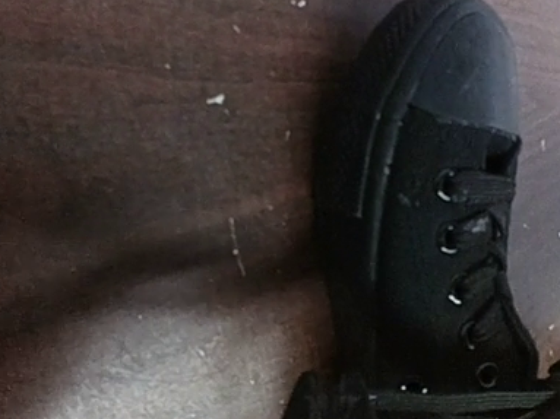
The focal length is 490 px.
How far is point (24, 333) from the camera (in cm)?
9.9
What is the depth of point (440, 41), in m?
0.15
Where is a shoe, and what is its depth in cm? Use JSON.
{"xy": [420, 133], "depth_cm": 14.1}
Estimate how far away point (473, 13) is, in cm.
15.2
